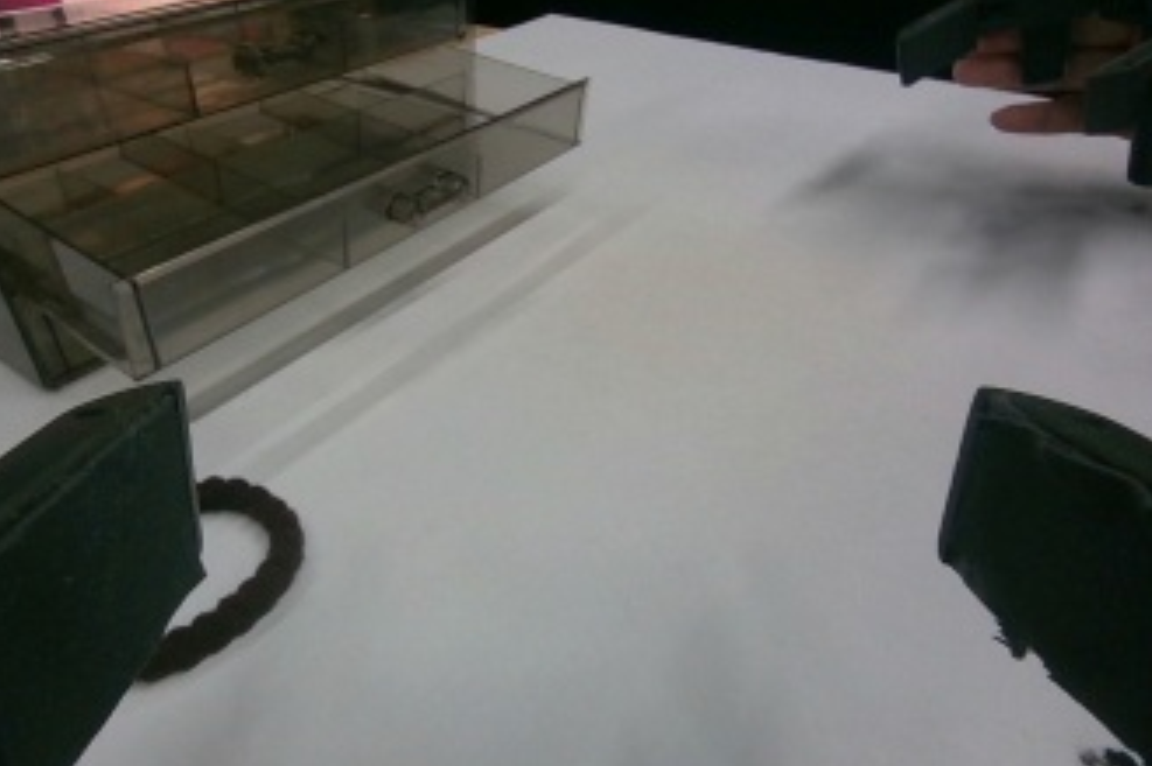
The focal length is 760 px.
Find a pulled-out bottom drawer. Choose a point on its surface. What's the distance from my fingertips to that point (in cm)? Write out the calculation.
Where the fingertips would meet: pixel (562, 432), depth ≈ 11.4 cm
Pulled-out bottom drawer: pixel (159, 236), depth ≈ 26.6 cm
Forward = object depth - fingertip depth = 26.6 - 11.4 = 15.2 cm
Right of the fingertips ≈ -12.8 cm
Down from the fingertips ≈ -5.9 cm
Straight-line distance = √(forward² + right² + down²) = √(15.2² + (-12.8)² + (-5.9)²) = 20.7 cm
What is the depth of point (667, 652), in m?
0.18
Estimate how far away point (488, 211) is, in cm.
37.0
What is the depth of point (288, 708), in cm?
17.0
